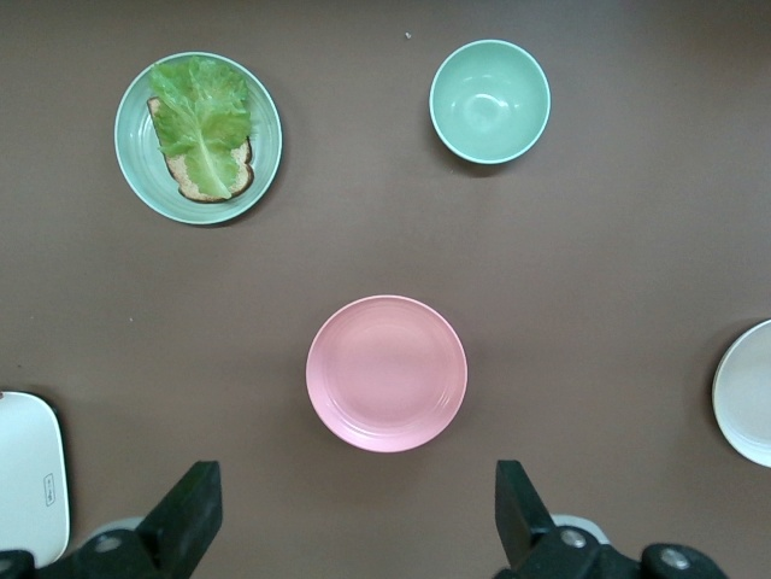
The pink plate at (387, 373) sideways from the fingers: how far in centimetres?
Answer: 0.7 cm to the right.
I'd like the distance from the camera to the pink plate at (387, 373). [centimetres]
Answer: Approx. 59.7 cm.
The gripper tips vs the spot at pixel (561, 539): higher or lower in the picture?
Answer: Higher.
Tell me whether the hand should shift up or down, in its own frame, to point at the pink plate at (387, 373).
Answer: Down.
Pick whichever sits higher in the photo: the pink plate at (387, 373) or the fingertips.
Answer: The pink plate at (387, 373).
